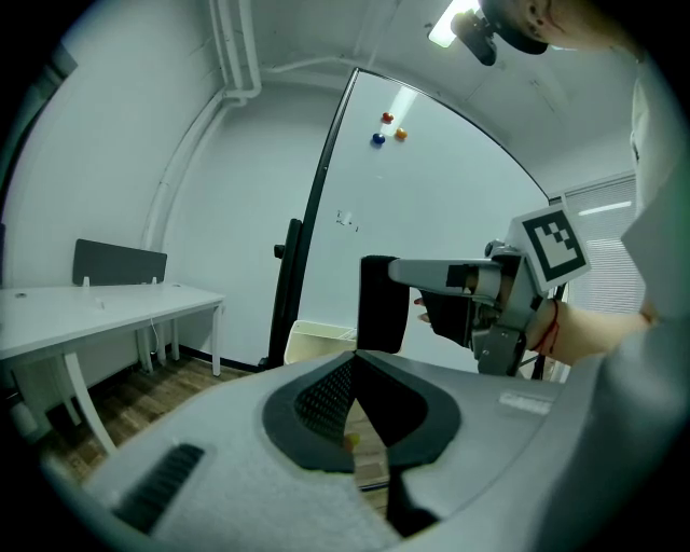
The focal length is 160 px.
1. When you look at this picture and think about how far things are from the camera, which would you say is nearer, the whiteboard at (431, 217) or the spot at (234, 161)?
The whiteboard at (431, 217), by the look of it.
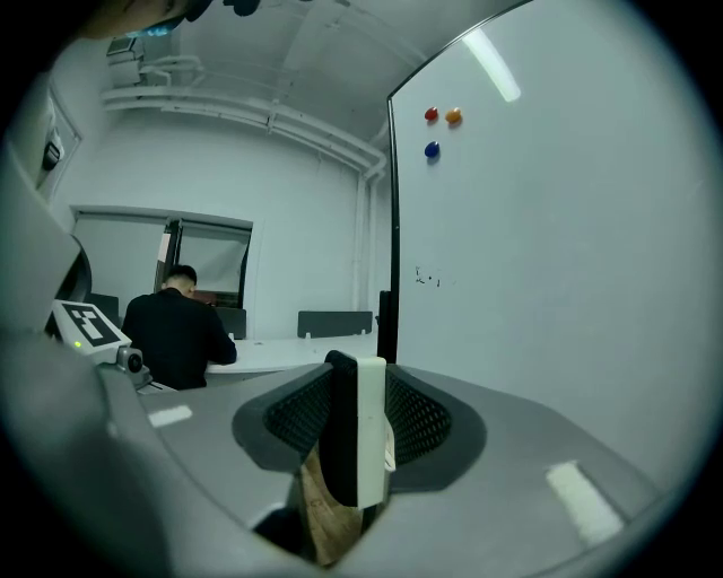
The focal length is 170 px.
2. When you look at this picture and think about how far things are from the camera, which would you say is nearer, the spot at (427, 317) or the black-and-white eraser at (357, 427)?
The black-and-white eraser at (357, 427), by the look of it.
